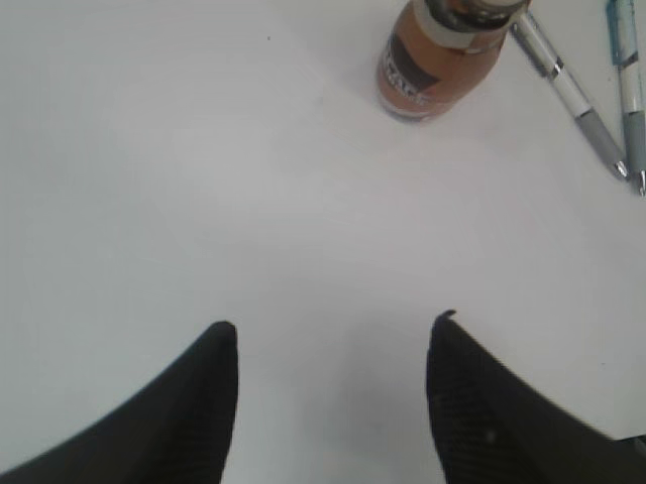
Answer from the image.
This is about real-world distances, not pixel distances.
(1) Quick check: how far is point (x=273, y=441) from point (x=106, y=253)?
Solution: roughly 6.7 inches
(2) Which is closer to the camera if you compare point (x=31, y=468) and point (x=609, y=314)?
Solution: point (x=31, y=468)
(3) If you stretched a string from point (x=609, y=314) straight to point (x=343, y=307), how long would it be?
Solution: roughly 7.3 inches
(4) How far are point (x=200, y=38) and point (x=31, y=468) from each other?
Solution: roughly 12.6 inches
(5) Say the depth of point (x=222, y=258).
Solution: roughly 13.4 inches
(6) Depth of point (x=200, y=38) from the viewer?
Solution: roughly 13.3 inches
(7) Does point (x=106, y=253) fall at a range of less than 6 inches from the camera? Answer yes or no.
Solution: no
